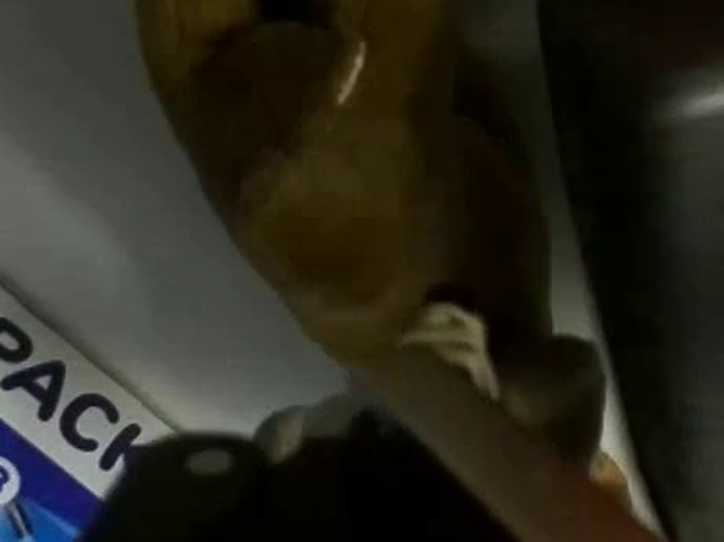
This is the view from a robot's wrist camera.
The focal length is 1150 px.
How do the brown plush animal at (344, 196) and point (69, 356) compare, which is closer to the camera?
The brown plush animal at (344, 196).
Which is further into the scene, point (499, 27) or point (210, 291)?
Point (210, 291).
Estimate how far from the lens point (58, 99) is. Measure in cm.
32.2 cm.
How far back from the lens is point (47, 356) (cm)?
34.9 cm.
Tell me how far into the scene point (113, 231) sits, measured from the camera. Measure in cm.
34.4 cm.
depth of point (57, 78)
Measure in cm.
31.9 cm.
